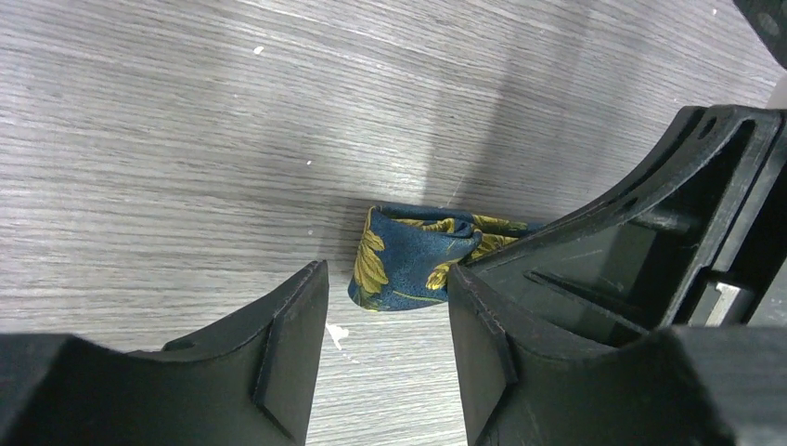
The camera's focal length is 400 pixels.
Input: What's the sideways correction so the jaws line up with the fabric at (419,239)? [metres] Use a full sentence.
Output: The horizontal offset in the image from the tool tip to the fabric at (419,239) is 0.013 metres to the right.
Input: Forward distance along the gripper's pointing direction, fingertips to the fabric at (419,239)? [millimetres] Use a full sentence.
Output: The remaining forward travel before the fingers are even with the fabric at (419,239) is 18 millimetres.
